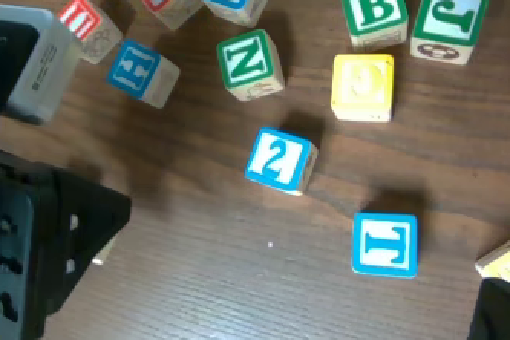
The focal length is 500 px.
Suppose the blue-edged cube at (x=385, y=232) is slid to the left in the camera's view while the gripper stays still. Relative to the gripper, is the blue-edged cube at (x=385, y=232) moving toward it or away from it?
toward it
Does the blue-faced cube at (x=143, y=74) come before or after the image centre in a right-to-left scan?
after
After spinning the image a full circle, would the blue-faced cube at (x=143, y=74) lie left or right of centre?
left
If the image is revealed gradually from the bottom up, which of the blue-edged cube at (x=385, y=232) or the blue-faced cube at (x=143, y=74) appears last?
the blue-faced cube
